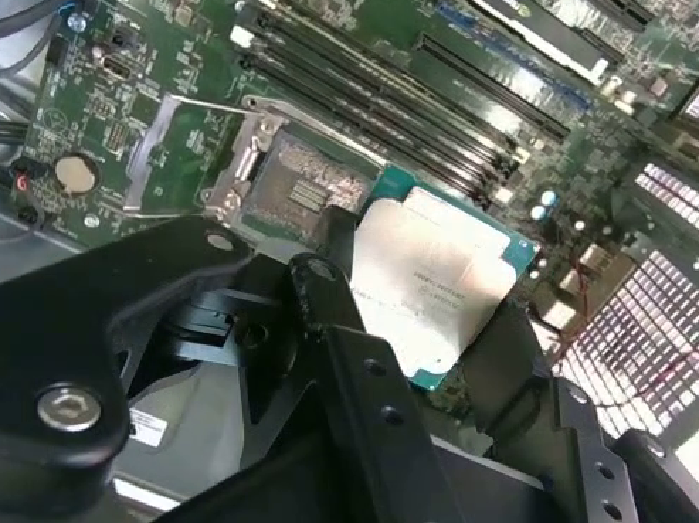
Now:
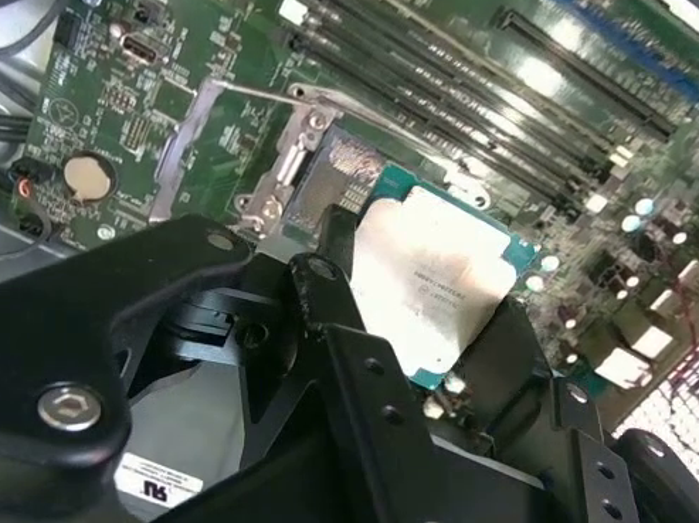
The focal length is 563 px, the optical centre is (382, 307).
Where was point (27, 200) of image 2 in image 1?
[24, 193]
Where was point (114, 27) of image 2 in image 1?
[95, 49]
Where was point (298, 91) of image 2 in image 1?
[251, 101]
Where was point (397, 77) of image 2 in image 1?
[333, 90]
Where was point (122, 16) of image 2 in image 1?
[103, 40]
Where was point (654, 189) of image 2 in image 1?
[558, 183]
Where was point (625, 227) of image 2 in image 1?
[534, 216]
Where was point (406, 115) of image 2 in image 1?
[342, 121]
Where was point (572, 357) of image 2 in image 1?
hidden
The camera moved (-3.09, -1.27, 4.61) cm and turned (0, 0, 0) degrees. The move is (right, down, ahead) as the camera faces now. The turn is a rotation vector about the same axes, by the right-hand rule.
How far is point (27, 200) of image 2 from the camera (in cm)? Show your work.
Same point in image 1: (24, 193)
Lens distortion: small
With the camera's turn undone = (24, 193) rotated by (0, 0, 0) degrees = (24, 193)
Shift in y = 193 − 200 = -7 px, too small to triangulate
Estimated depth ≈ 26.0 cm
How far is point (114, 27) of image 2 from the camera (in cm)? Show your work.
Same point in image 1: (95, 49)
Lens distortion: small
With the camera's turn undone = (95, 49) rotated by (0, 0, 0) degrees = (95, 49)
Shift in y = 49 − 27 = 22 px
Pixels from centre = 49 − 307 = -258 px
Depth = (focal length × move down − pixels from centre × move ahead) / shift = (563 × (-1.27) − (-258) × 4.61) / 22 = (-715.01 − (-1189.38)) / 22 = 474.37 / 22 = 21.6 cm
